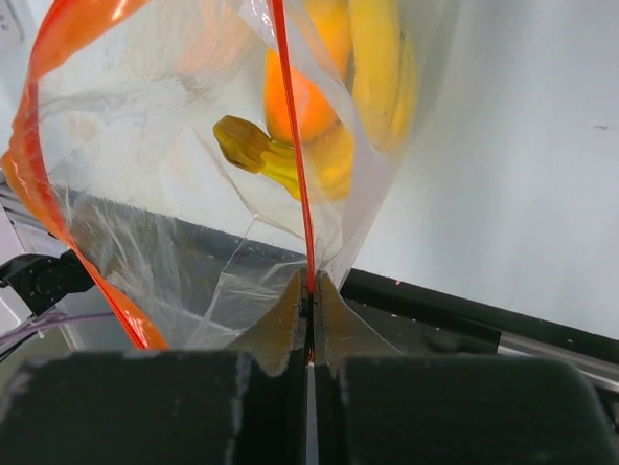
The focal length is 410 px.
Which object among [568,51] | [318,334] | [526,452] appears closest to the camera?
[526,452]

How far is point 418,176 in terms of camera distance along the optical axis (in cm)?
33.6

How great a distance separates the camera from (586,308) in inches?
12.72

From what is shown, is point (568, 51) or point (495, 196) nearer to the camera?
point (568, 51)

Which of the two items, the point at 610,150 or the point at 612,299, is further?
the point at 612,299

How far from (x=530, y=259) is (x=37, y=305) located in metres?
0.553

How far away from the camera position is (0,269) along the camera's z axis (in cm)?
51.1

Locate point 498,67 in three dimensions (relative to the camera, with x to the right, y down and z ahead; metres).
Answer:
(0.127, -0.111, 0.270)

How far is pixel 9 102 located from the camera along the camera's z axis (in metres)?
0.577

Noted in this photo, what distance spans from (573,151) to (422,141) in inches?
4.09

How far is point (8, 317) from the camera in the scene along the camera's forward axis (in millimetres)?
484

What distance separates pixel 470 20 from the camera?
26.4 centimetres

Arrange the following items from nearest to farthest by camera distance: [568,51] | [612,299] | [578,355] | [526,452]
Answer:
1. [526,452]
2. [568,51]
3. [612,299]
4. [578,355]

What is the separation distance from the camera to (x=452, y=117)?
300mm

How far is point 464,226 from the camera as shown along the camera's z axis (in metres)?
0.338

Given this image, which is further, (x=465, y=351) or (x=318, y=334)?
(x=465, y=351)

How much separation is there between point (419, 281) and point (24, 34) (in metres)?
0.544

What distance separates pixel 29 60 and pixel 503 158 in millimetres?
565

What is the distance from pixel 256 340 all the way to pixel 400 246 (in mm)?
310

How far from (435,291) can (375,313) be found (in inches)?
2.80

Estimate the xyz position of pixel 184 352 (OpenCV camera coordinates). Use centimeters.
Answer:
(-1.1, 1.0, 3.5)

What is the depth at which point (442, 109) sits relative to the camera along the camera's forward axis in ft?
0.986

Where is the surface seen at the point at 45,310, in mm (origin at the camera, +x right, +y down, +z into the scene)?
(-335, 98, 513)
